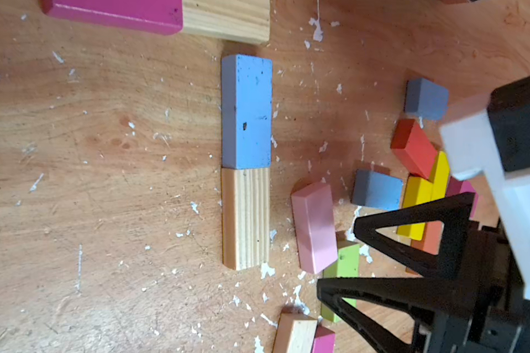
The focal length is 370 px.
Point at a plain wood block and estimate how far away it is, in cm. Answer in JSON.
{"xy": [245, 185], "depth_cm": 22.6}
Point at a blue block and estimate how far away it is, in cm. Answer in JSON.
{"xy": [245, 72], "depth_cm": 21.1}
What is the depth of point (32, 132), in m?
0.160
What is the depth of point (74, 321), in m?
0.185
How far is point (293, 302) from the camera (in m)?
0.292
